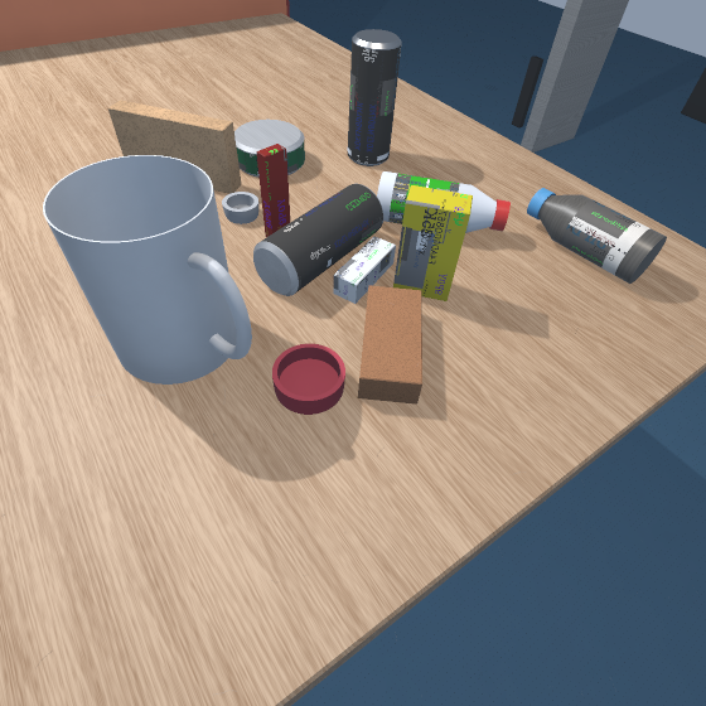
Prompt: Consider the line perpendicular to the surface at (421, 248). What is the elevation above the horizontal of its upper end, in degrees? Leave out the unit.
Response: 0

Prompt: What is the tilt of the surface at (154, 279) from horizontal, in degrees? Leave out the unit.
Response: 90

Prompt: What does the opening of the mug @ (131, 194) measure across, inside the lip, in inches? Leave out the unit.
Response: 3.8

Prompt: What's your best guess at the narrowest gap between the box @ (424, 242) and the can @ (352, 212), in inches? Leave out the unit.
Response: 1.6

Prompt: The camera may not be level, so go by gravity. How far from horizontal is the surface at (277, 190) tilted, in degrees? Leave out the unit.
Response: 90

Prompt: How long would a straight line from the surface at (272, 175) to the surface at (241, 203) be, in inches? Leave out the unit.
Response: 3.8

